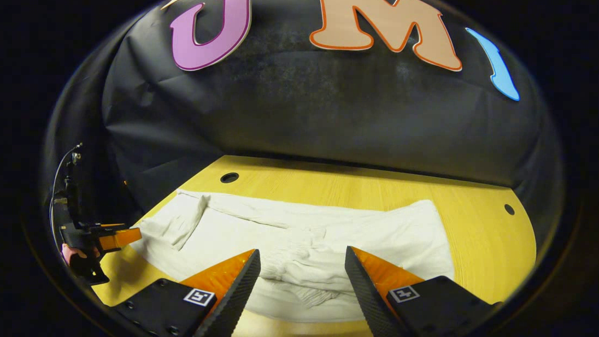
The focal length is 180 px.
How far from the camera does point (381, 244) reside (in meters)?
0.192

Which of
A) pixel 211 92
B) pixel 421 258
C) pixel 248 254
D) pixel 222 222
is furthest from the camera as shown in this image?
pixel 211 92

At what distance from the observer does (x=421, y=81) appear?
254 millimetres

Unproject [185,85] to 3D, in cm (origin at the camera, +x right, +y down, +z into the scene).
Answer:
(-30.8, -26.3, 35.0)

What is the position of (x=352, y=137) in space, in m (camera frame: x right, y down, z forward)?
(0.118, -0.079, 0.377)

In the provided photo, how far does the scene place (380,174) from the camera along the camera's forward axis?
426 mm

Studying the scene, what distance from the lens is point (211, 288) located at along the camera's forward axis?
0.070 m

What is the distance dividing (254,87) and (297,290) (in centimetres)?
42.6

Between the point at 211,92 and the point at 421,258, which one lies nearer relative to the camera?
the point at 421,258

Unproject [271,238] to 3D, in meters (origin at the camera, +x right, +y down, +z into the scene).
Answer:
(-0.043, 0.123, 0.249)

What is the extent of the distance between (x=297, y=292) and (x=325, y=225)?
0.134m

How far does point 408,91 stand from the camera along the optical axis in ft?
0.913

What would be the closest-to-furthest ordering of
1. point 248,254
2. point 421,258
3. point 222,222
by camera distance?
1. point 248,254
2. point 421,258
3. point 222,222

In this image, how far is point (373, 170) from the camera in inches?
17.52

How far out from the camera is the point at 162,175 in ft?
1.564

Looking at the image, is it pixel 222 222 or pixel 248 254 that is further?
pixel 222 222

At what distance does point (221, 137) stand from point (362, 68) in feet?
1.349

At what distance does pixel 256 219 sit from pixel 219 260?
0.345 feet

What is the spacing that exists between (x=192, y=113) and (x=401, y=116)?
533mm

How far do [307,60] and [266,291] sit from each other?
0.439 meters

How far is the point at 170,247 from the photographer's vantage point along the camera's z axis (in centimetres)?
21.3

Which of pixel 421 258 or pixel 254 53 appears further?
pixel 254 53

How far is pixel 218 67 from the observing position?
12.40 inches
